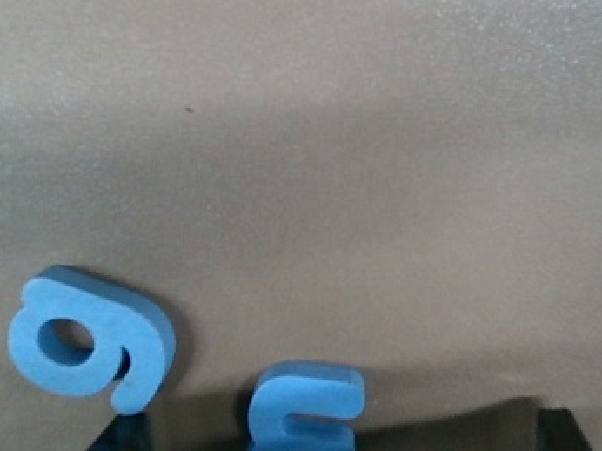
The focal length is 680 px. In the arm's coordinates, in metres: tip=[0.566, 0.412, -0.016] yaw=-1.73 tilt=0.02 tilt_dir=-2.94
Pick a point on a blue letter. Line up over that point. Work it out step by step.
Blue letter: pixel (300, 443)
Spot straight below the gripper: (345, 422)
Offset right in the picture ~ -0.009 m
Offset up in the picture ~ 0.005 m, ignoring height (the point only appears below the landing spot because of the viewpoint)
Picture right, in the arm's axes = (cos(yaw), sin(yaw)) = (cos(-1.73), sin(-1.73)) = (-0.159, -0.987)
Picture up, in the arm's axes = (-sin(yaw), cos(yaw)) = (0.987, -0.159)
Move = offset right * picture right + offset up * picture up = -0.009 * (-0.159, -0.987) + 0.005 * (0.987, -0.159) = (0.006, 0.008) m
Goal = tip + move = (0.566, 0.412) + (0.006, 0.008) = (0.572, 0.420) m
Length of the move = sqrt(0.006**2 + 0.008**2) = 0.010 m
Already lined up (within 0.02 m)? 0.010 < 0.02, so yes
